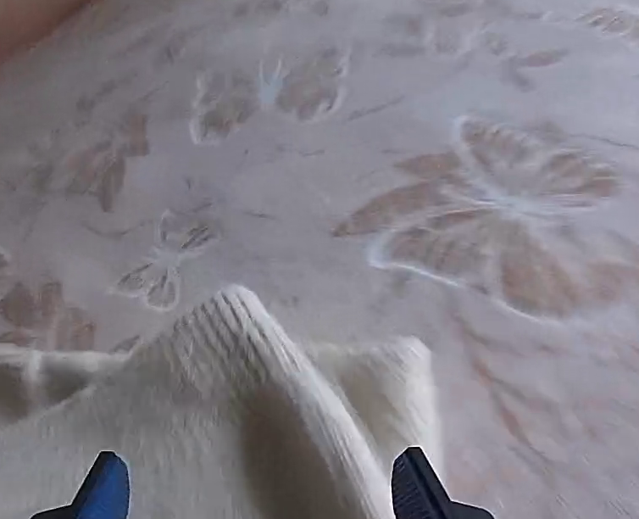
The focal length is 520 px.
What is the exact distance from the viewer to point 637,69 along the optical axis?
310mm

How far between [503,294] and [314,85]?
218 millimetres

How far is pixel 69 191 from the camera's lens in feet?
1.203

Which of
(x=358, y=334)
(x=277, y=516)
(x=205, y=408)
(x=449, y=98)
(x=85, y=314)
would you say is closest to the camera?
(x=277, y=516)

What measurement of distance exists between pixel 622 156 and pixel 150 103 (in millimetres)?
358

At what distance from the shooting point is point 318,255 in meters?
0.262

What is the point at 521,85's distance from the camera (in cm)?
31.9

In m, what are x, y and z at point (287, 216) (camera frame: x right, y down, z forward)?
(-0.017, -0.023, 0.286)

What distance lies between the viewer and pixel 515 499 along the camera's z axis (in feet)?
0.549

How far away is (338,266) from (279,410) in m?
0.099

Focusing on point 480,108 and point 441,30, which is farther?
point 441,30

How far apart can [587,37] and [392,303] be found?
28.7 centimetres

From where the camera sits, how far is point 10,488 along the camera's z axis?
19.0 cm

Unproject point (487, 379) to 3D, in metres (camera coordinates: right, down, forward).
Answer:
(0.069, 0.046, 0.201)

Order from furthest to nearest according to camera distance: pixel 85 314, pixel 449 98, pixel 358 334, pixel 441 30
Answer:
1. pixel 441 30
2. pixel 449 98
3. pixel 85 314
4. pixel 358 334

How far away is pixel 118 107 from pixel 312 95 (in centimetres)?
19.0

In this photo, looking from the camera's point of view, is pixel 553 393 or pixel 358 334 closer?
pixel 553 393

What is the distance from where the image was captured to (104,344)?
0.258 metres

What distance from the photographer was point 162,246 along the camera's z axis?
0.974ft

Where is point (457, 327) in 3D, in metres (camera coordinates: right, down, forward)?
(0.060, 0.028, 0.219)

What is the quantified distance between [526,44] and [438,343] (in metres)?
0.262

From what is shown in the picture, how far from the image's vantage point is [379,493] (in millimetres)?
145

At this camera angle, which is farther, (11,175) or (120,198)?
(11,175)
